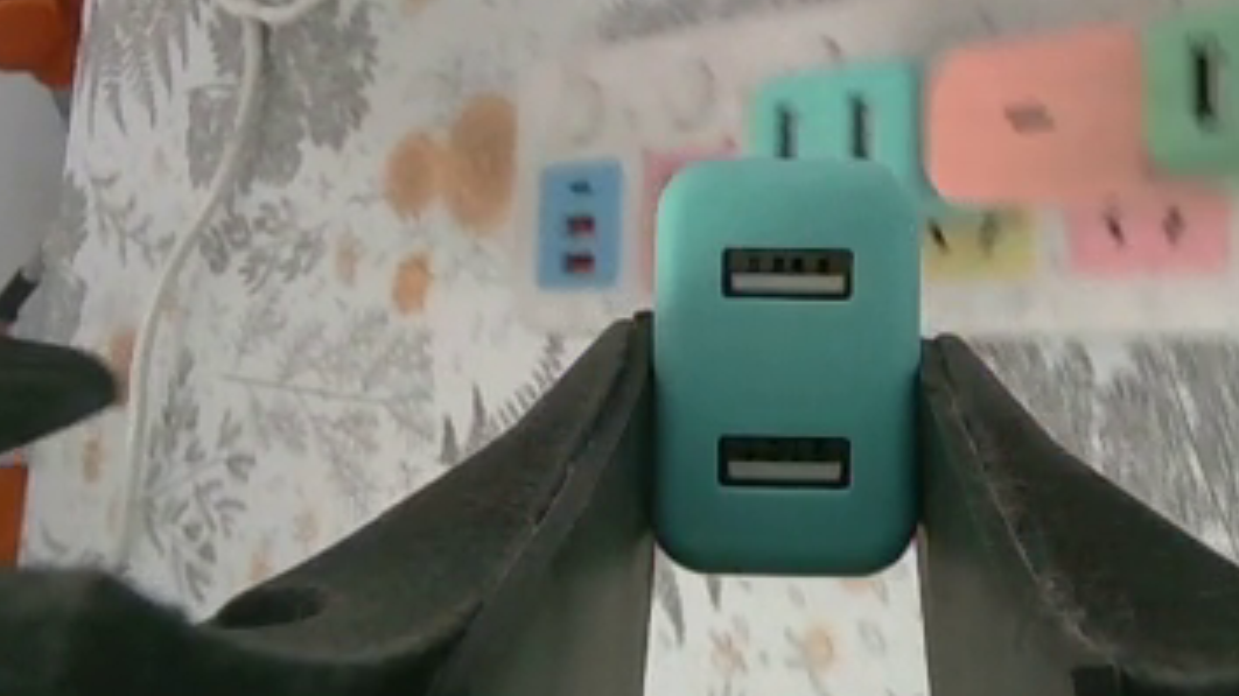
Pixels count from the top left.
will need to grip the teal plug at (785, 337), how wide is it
Best guess: 1.0 inches.
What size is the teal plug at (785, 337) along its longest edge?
I make the teal plug at (785, 337) about 1.5 inches.
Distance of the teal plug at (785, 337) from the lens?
Close to 5.1 inches.
